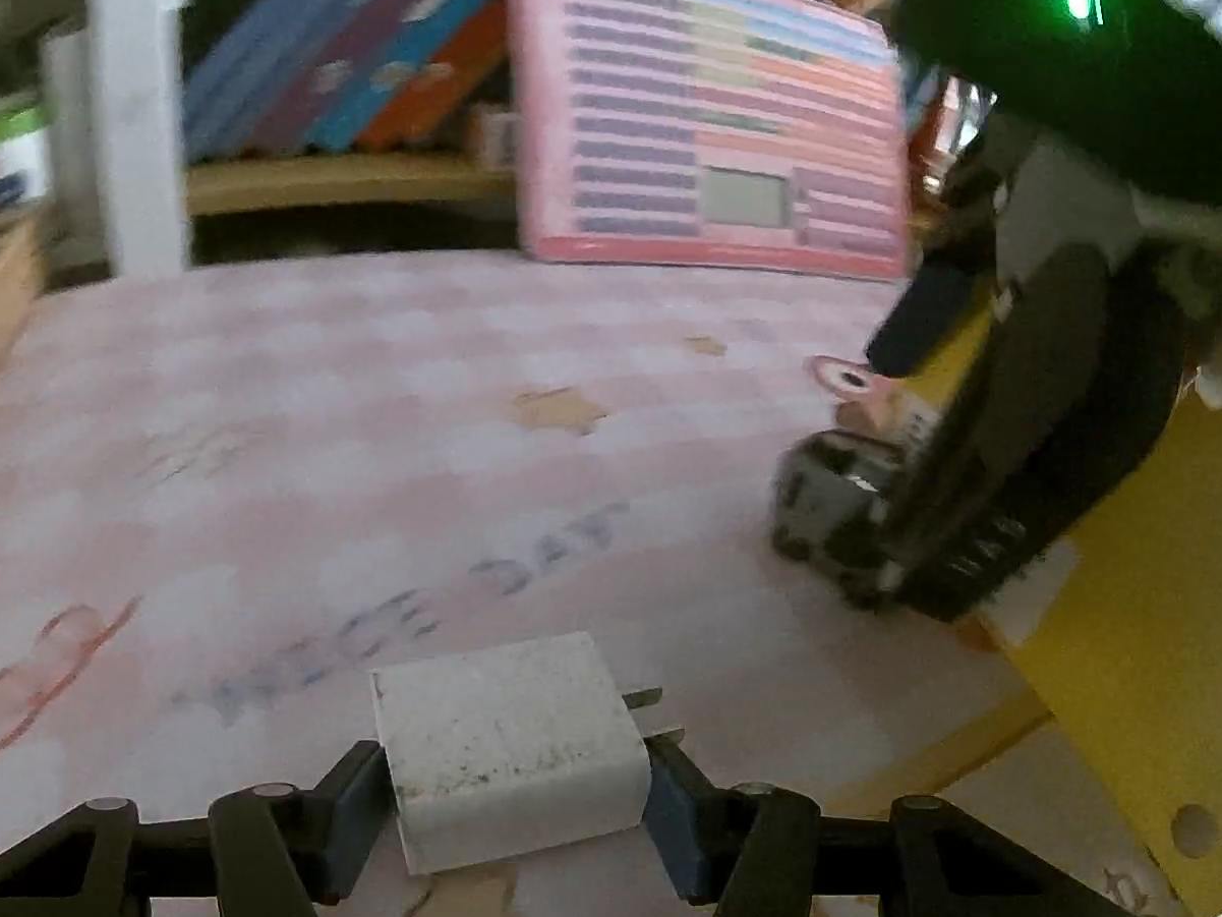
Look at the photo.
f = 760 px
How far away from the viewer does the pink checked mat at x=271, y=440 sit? From the lens, the pink checked mat at x=271, y=440 is about 26.1cm away.
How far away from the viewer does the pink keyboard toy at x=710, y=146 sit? From the lens, the pink keyboard toy at x=710, y=146 is about 42.2cm away.
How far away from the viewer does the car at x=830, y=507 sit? From the lens, the car at x=830, y=507 is about 22.3cm away.
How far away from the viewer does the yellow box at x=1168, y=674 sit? From the lens, the yellow box at x=1168, y=674 is about 15.7cm away.
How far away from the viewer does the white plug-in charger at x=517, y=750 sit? From the lens, the white plug-in charger at x=517, y=750 is about 13.3cm away.
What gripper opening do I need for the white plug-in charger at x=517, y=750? The width of the white plug-in charger at x=517, y=750 is 4.5cm.
